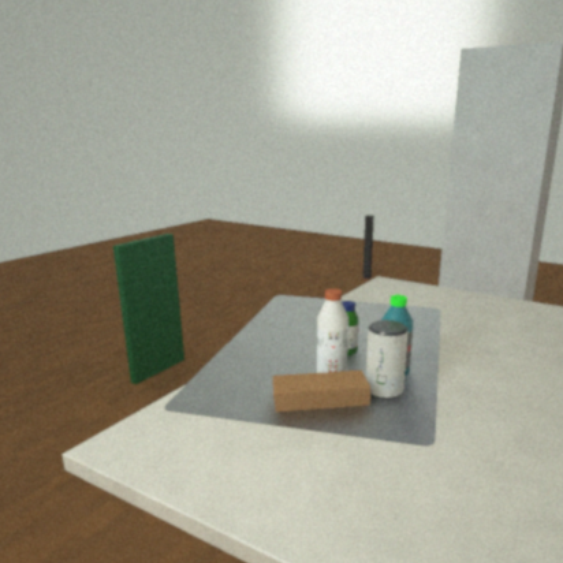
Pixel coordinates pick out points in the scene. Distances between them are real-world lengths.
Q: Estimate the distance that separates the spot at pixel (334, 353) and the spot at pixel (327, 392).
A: about 100mm
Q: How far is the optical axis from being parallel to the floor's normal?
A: about 73 degrees
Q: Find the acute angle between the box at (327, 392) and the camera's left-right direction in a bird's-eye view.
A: about 5 degrees
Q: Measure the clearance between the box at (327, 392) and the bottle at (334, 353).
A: about 30mm
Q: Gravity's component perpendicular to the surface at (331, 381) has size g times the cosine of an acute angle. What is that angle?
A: about 1 degree
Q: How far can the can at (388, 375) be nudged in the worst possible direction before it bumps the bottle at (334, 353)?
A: about 49mm
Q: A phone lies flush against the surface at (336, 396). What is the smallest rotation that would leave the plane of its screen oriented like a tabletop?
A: about 90 degrees
